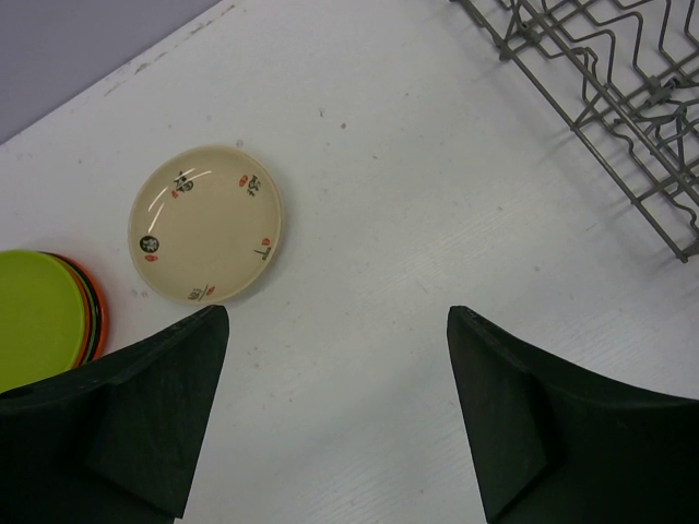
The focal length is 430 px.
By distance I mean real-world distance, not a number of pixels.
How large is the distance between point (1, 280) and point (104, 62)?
24.6cm

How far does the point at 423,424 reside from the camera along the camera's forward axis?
0.38 m

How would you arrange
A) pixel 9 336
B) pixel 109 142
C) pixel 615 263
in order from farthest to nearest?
pixel 109 142 > pixel 9 336 > pixel 615 263

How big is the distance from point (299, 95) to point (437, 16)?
0.16 metres

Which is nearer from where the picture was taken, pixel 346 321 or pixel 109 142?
pixel 346 321

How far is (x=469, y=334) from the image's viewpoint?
0.12 m

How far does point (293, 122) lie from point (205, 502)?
372 mm

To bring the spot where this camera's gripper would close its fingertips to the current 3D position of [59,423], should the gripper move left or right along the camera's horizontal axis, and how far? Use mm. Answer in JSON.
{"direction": "left", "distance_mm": 39}

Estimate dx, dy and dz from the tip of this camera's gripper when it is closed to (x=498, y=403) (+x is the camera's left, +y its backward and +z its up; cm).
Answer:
(-4.0, 5.0, -1.5)

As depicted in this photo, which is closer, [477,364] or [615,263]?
[477,364]

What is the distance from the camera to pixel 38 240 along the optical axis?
0.44m

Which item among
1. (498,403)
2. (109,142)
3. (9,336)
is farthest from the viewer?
(109,142)

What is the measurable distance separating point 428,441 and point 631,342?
196 millimetres

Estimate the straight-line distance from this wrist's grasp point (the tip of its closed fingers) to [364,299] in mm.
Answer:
248

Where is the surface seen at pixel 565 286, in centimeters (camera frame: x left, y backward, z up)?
(-19.0, -37.9, -1.7)

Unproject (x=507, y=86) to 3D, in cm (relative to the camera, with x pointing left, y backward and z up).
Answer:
(-15.1, -41.3, 17.6)

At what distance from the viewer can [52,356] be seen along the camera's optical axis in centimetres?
39.4

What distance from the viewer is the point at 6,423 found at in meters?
0.06

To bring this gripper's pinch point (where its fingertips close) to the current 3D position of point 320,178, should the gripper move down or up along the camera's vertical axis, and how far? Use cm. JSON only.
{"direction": "up", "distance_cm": 10.4}

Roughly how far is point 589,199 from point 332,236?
9.42 inches

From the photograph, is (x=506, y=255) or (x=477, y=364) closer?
(x=477, y=364)

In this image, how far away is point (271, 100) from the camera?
1.438 ft

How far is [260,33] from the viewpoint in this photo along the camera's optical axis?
0.45 m

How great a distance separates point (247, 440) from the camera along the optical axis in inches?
15.33

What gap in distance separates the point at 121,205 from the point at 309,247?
205 millimetres

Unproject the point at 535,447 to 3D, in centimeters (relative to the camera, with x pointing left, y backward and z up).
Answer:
(-3.4, -7.9, -3.4)

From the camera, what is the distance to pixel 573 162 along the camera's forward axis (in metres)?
0.40
